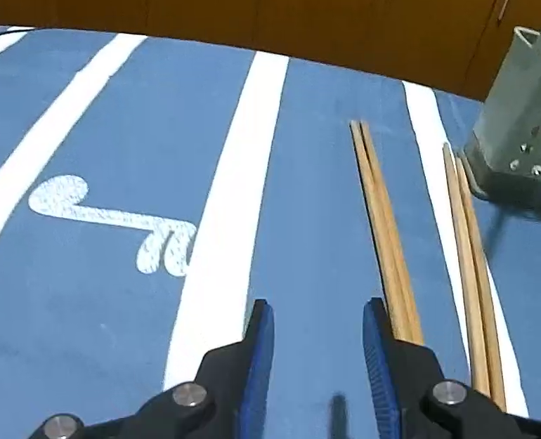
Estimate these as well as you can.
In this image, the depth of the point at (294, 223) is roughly 22.9 cm.
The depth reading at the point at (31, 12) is 134.3 cm.
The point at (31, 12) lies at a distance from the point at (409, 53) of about 142.3 cm.
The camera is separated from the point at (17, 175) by 22.4 cm.
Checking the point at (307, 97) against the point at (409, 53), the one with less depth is the point at (307, 97).
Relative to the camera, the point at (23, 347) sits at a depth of 15.7 cm.
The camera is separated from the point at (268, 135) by 28.2 cm.
